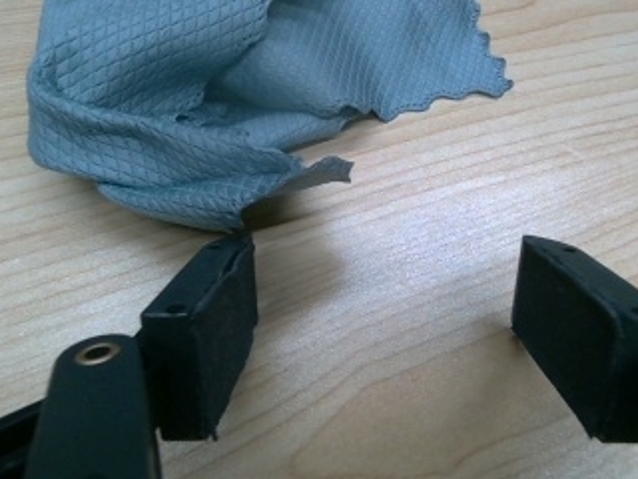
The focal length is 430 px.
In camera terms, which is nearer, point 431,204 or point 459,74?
point 431,204

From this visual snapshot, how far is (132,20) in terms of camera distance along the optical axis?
0.11 m

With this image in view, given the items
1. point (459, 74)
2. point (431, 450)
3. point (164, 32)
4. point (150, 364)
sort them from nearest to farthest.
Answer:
point (150, 364)
point (431, 450)
point (164, 32)
point (459, 74)

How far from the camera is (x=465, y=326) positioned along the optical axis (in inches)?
4.17

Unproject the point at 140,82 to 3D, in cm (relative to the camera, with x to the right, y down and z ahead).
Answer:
(-4.6, -4.1, 11.5)

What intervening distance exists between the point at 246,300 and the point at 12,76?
0.13 m

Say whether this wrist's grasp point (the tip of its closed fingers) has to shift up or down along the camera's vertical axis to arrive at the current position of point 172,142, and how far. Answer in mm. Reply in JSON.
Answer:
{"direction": "up", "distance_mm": 29}

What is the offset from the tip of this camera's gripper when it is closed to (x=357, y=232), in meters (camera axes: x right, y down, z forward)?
(-0.006, -0.008, 0.008)

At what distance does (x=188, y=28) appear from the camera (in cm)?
11.4

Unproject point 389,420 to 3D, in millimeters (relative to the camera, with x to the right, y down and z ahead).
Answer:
(16, 40, 95)

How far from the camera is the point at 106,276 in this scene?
11.4cm

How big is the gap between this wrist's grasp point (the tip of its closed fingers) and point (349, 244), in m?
0.01

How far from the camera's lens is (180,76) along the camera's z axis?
0.396ft

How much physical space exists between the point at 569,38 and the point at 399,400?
154mm

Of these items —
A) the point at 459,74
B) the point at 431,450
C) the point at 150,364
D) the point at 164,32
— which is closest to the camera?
the point at 150,364

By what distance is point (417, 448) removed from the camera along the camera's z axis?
9.2 centimetres

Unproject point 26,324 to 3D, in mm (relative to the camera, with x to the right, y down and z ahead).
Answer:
(-70, 21, 108)

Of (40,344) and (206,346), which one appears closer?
(206,346)

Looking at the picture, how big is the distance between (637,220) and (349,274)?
8.7 cm

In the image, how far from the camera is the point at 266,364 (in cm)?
10.2

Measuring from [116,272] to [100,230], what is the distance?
0.01 m

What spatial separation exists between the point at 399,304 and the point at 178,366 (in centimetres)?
6.0

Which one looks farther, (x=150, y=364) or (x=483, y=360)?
(x=483, y=360)

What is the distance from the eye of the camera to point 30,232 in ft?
0.40

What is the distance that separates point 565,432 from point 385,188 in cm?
7.6

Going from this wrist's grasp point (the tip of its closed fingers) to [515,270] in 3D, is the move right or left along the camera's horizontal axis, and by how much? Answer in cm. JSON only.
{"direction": "right", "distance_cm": 3.6}

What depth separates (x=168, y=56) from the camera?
0.375 feet
